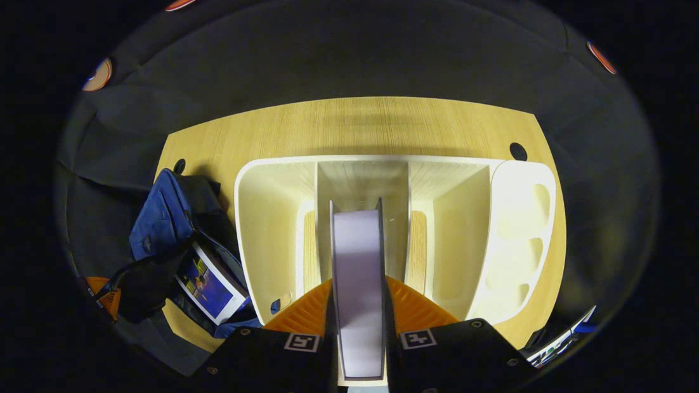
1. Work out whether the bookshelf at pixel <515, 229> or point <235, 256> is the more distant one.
Point <235, 256>
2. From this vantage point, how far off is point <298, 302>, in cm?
11.0 cm
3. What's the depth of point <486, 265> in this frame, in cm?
15.9 cm
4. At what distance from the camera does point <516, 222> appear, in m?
0.167 m
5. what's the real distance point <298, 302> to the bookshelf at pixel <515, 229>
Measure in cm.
22.3 cm
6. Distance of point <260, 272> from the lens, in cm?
22.6 cm
